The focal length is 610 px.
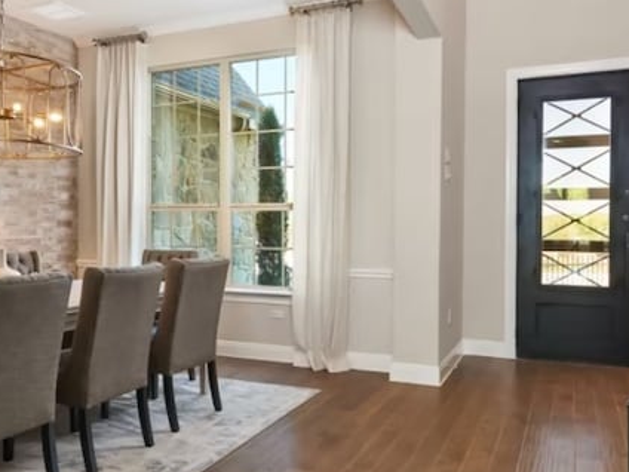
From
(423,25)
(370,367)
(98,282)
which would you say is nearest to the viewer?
(98,282)

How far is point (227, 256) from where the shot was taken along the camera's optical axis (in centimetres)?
553

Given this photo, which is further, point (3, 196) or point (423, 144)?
point (3, 196)

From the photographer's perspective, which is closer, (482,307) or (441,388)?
(441,388)

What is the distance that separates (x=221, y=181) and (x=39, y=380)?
10.8 ft

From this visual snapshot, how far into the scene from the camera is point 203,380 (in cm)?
413

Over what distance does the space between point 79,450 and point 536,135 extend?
4.22 meters

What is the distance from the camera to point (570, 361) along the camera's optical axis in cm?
517

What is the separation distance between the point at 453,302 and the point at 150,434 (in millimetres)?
2785

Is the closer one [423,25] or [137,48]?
[423,25]

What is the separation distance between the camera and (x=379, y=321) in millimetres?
4933

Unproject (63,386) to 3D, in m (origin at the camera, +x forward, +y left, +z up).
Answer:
(2.84, 1.20, -0.72)

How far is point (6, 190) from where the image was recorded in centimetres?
541

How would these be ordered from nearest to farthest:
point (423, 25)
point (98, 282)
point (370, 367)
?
point (98, 282)
point (423, 25)
point (370, 367)

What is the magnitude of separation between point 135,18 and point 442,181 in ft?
10.7

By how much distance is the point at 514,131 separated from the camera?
5.24 m

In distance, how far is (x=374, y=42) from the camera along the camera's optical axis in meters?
4.93

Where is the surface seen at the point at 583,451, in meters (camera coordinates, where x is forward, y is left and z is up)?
(3.19, -1.38, -1.11)

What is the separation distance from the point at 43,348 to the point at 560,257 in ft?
13.8

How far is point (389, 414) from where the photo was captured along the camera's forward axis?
3757 millimetres

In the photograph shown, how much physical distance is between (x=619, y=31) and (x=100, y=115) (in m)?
4.67

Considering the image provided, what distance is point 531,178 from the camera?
17.1ft

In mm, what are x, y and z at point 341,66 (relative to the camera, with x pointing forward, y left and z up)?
(4894, -218, 1371)
